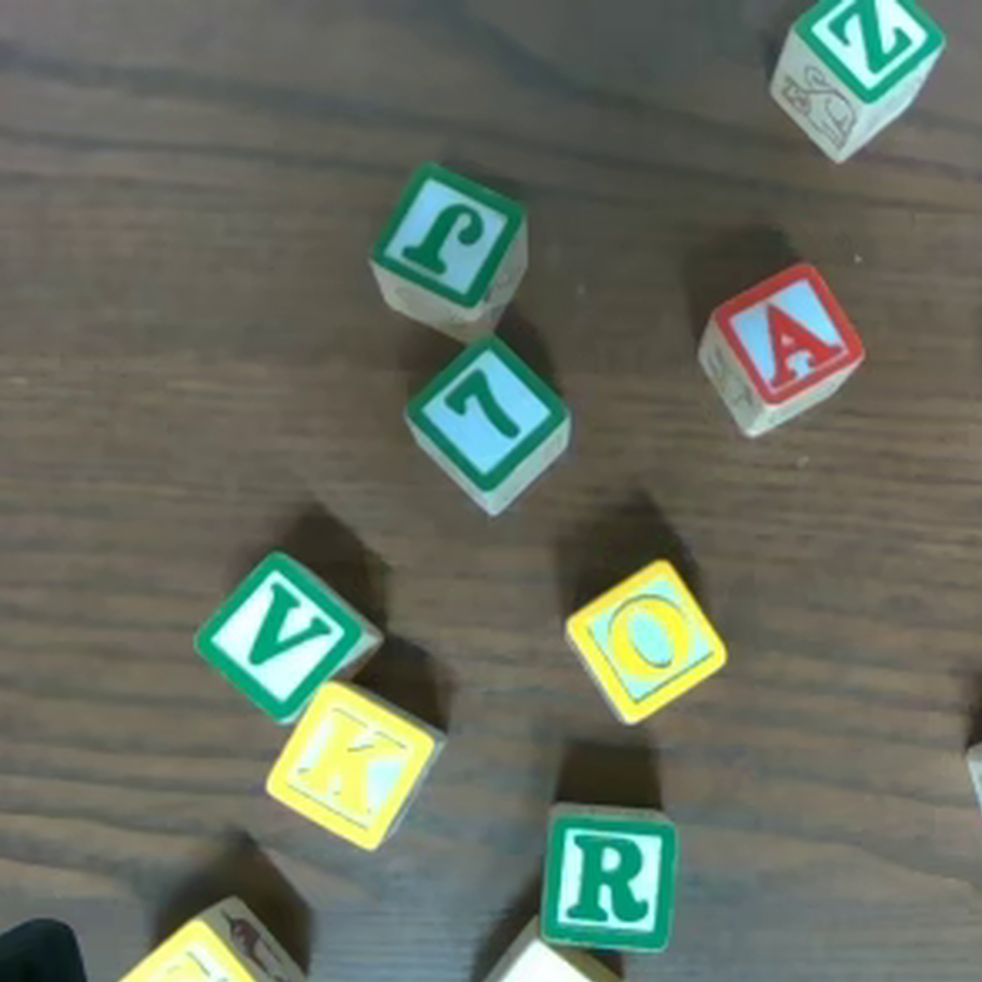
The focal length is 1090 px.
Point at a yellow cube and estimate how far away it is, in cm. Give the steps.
Location: (642, 636)
Opposite edges: (612, 589), (681, 696)
Size in the image = sqrt((681 - 612)**2 + (696 - 589)**2) = 127 px
Actual size ~ 3.0 cm
Depth = focal length * actual size / size in the image = 1090 * 3.0 / 127 = 25.7 cm
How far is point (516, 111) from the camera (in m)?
0.302
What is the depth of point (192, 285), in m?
0.293
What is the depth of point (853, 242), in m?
0.303
